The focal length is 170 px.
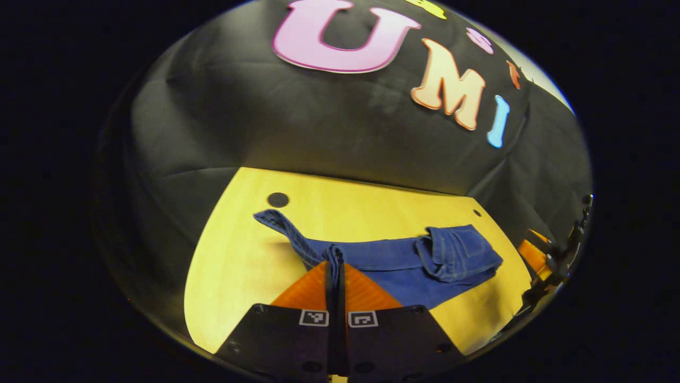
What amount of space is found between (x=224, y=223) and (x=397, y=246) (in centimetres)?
37.6

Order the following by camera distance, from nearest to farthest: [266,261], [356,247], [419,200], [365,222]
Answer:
1. [266,261]
2. [356,247]
3. [365,222]
4. [419,200]

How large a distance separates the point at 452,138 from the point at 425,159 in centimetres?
14.2

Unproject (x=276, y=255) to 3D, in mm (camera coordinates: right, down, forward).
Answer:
(-116, 126, 277)

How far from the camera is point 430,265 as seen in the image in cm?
29.9

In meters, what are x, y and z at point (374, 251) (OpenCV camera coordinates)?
(0.069, 0.130, 0.321)

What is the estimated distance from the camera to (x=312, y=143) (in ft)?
1.41

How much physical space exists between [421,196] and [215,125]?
71.6cm

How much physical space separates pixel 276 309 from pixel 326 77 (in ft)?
1.43

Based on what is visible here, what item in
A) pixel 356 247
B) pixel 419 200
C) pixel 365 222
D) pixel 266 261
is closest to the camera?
pixel 266 261

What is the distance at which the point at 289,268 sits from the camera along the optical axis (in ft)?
0.86

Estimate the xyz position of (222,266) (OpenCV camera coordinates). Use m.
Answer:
(-0.207, 0.144, 0.221)

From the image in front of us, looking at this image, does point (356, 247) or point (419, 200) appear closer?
point (356, 247)

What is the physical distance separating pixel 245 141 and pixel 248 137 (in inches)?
0.67

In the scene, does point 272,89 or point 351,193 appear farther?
point 351,193

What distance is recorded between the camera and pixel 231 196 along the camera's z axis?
1.190 ft

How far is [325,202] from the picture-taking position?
43.2 cm

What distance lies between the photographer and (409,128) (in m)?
0.42

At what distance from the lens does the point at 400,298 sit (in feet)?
0.76

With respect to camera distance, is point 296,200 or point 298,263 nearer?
point 298,263

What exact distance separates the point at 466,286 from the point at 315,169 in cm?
55.0

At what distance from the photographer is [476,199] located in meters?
0.78

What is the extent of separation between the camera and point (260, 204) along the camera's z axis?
37.3 centimetres
